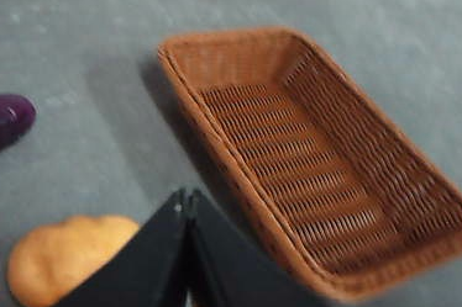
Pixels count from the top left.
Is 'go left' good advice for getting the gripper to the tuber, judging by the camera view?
yes

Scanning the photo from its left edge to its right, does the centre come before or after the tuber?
after

